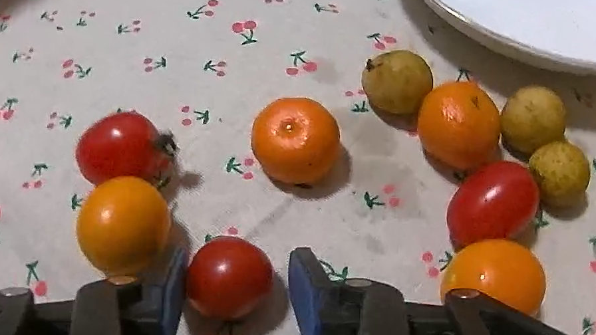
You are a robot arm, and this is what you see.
### Split the photo with one vertical cut so the larger tomato @ column 118, row 147 and the small red tomato @ column 229, row 278 land in different parts: is the larger tomato @ column 118, row 147 in the right or left part?
[A] left
[B] right
[A]

### In image terms, which way, right or left, should the gripper shift to go from the small red tomato @ column 229, row 278 over to the larger tomato @ column 118, row 147?
[A] right
[B] left
[B]

### Scrolling through this picture from its upper end, which of the small red tomato @ column 229, row 278 or the larger tomato @ column 118, row 147 do you come across first?
[A] the small red tomato
[B] the larger tomato
[B]

